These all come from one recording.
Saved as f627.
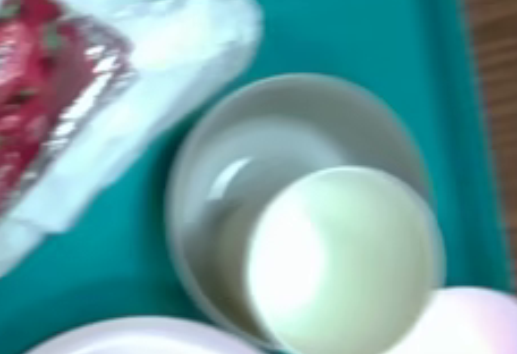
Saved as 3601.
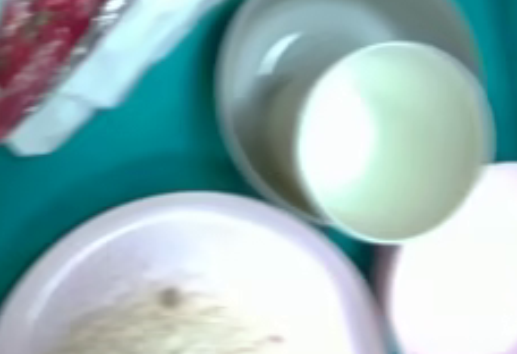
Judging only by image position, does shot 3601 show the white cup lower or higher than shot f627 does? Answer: higher
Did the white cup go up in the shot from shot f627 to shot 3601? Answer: yes
